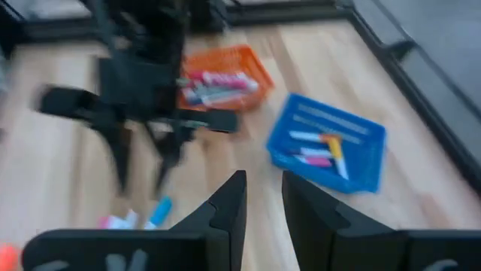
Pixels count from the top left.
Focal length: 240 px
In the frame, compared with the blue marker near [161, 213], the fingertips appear higher.
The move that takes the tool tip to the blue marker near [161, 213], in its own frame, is 116mm to the left, 151mm down and 169mm forward.
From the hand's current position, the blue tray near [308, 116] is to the right.
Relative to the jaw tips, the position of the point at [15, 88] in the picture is higher.
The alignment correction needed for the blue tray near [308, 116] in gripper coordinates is 98mm to the right and 51mm down.
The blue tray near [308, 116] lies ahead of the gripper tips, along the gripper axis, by 286mm.
